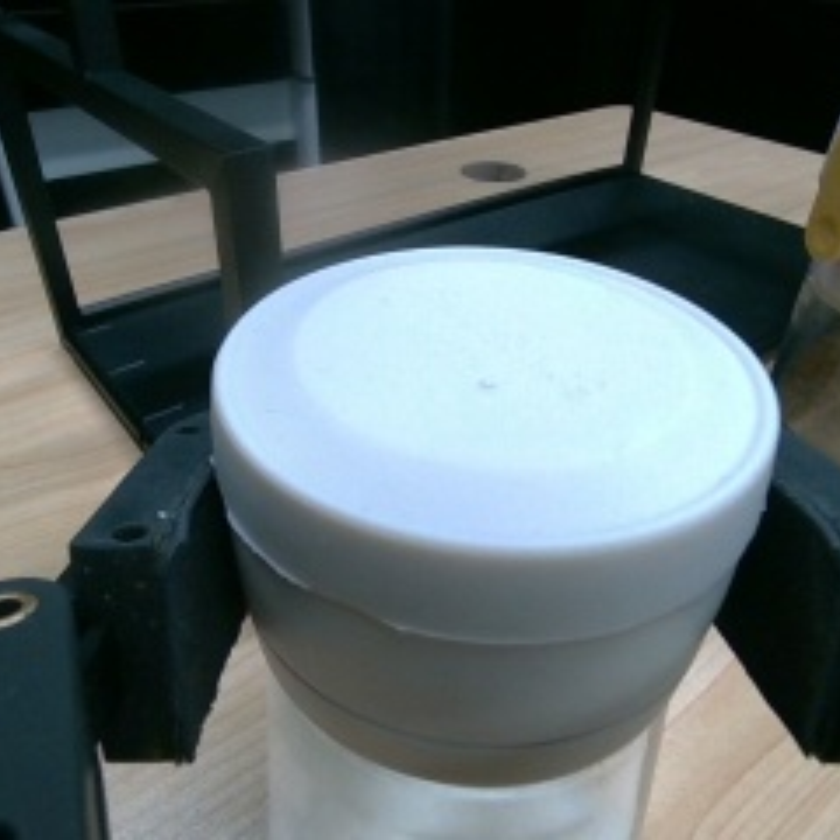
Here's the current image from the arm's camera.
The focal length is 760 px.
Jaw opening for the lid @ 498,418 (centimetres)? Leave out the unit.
4.7
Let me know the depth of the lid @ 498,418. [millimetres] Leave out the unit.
62
